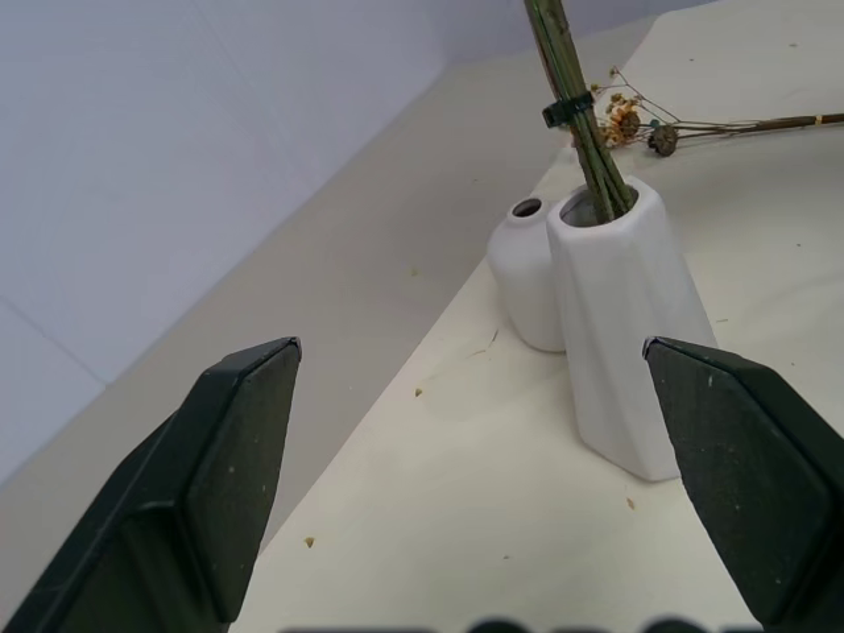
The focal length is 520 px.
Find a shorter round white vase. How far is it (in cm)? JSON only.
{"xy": [526, 271], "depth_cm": 30.6}
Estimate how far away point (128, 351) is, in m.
0.640
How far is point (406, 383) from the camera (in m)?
0.372
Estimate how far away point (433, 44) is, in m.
0.943
